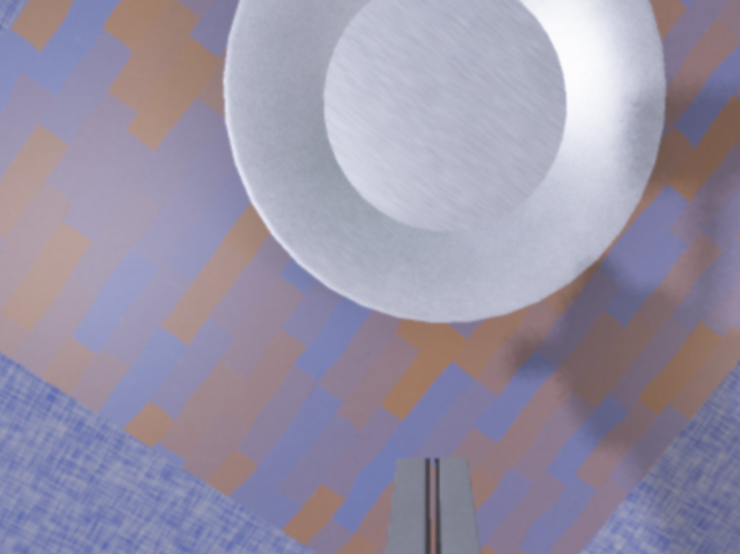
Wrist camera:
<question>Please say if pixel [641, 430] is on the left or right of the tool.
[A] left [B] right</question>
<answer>[B]</answer>
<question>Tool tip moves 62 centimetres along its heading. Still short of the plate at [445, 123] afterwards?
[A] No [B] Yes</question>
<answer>[A]</answer>
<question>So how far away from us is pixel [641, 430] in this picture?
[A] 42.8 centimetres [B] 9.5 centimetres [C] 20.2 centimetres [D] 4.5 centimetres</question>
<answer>[A]</answer>
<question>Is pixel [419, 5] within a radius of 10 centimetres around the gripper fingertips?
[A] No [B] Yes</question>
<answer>[A]</answer>
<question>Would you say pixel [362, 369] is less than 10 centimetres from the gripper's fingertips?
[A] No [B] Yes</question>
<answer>[A]</answer>
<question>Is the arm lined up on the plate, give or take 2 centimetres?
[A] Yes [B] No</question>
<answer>[B]</answer>
